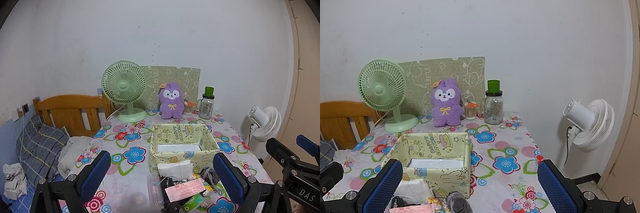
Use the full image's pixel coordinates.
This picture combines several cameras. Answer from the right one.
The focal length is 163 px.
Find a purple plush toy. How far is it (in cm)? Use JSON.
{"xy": [445, 102], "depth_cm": 69.6}
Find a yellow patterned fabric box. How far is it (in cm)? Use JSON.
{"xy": [434, 158], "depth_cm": 47.0}
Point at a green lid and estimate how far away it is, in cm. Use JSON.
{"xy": [493, 86], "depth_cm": 65.1}
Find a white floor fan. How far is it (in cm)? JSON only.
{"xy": [590, 123], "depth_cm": 63.7}
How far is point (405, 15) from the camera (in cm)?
64.7
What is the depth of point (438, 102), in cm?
70.4
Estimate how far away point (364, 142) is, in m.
0.587
